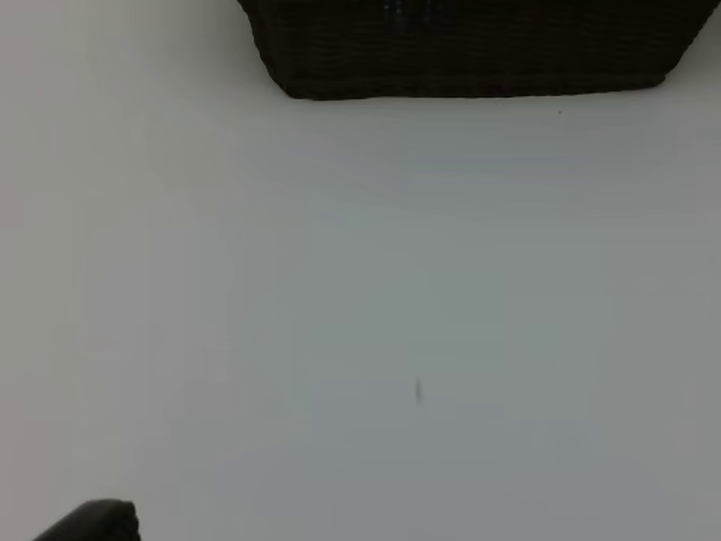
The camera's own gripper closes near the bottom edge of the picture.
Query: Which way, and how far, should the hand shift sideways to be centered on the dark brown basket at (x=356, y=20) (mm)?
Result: left by 32 mm
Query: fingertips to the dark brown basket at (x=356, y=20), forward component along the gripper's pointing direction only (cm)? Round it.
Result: 40 cm
